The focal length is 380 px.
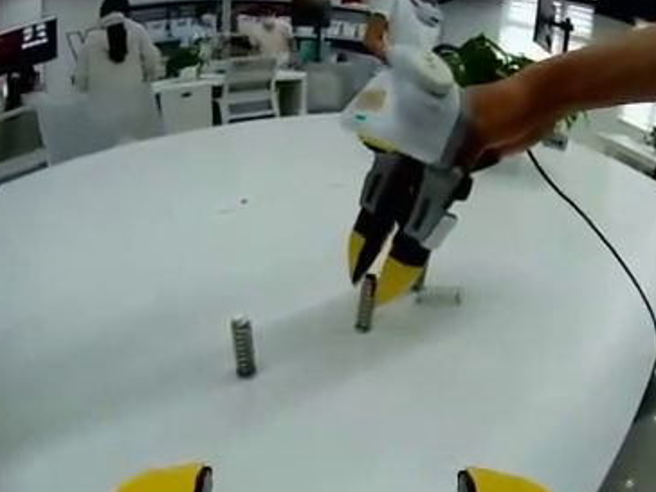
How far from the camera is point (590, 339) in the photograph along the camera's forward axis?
344 mm

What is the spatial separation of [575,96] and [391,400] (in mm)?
280

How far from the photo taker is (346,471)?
0.729 ft

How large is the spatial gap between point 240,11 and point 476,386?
6.122 meters

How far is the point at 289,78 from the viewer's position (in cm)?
301.6

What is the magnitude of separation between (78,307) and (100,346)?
8.1 cm

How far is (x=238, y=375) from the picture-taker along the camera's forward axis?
29.2 centimetres

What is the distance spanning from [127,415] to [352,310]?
0.231m

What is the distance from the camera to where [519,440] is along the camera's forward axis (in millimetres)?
240

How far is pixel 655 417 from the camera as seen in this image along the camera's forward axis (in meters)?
0.262

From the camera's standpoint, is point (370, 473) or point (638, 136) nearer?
point (370, 473)

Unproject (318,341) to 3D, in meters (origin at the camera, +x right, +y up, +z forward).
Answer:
(-0.009, -0.085, 0.333)

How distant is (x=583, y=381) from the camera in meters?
0.292

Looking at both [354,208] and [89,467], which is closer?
[89,467]

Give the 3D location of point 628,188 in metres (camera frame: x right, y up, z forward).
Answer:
(1.034, 0.244, 1.020)

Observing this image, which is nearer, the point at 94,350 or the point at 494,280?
the point at 94,350

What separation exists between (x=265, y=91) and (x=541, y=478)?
325.8 centimetres

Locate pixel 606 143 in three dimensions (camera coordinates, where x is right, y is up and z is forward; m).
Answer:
(2.495, 1.039, 2.716)

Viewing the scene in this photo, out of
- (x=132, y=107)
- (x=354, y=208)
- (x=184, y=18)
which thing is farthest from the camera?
(x=184, y=18)

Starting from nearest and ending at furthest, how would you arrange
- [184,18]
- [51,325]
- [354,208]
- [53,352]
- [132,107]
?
[53,352]
[51,325]
[354,208]
[132,107]
[184,18]

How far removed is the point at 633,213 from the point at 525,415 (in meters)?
0.861

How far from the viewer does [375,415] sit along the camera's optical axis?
265mm

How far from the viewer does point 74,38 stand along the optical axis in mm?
3868
